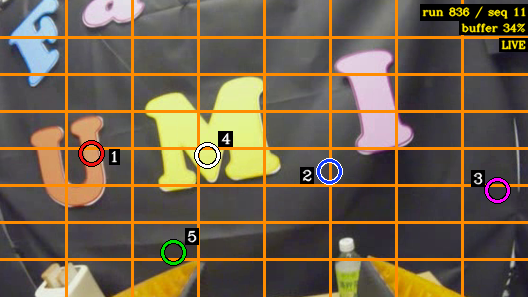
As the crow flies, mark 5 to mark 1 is 17.5 inches.
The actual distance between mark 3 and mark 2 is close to 22.5 inches.
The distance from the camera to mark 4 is 35.0 inches.
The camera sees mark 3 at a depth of 29.8 inches.
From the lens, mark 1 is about 34.7 inches away.
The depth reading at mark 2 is 33.0 inches.
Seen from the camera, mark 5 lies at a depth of 34.4 inches.
